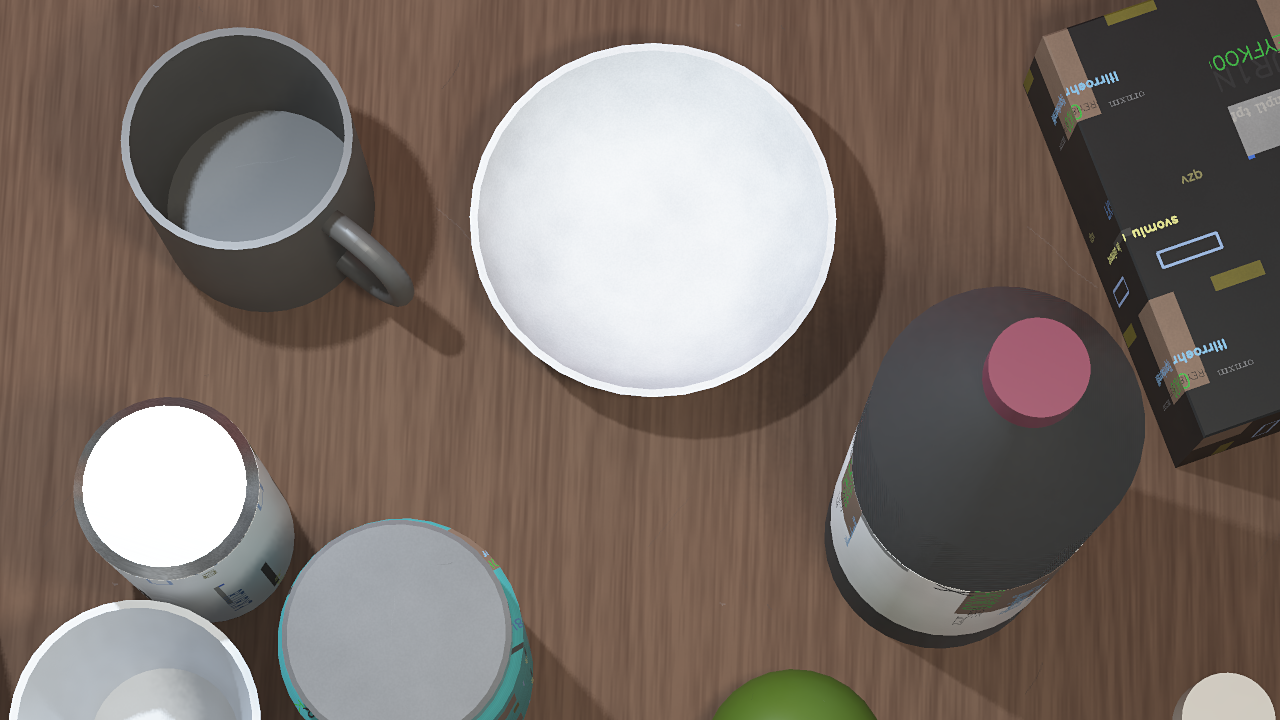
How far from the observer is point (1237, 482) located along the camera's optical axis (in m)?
1.194

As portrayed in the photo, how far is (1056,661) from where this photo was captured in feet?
3.866

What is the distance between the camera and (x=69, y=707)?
1.143 meters

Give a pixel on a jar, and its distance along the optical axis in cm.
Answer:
[404, 629], 104.8 cm

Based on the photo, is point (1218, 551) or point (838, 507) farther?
point (1218, 551)

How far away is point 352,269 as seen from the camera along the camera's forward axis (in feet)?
3.883

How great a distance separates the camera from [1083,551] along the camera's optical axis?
1.188 metres

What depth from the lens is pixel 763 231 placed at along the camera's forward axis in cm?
120.7

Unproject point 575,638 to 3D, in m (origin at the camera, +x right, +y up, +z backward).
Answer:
(-0.025, -0.109, -1.180)

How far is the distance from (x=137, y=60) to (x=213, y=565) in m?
0.260

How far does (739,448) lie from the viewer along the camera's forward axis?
119.6 centimetres

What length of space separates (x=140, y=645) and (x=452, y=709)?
0.162 meters

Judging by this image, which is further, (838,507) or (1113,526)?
(1113,526)

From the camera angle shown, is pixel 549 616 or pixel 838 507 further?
pixel 549 616

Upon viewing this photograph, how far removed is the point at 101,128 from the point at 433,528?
270 mm

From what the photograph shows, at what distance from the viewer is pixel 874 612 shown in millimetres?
1149

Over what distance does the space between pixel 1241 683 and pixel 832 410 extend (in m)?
0.191

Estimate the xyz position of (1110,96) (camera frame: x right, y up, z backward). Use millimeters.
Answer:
(181, 101, -1163)

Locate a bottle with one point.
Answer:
[981,464]
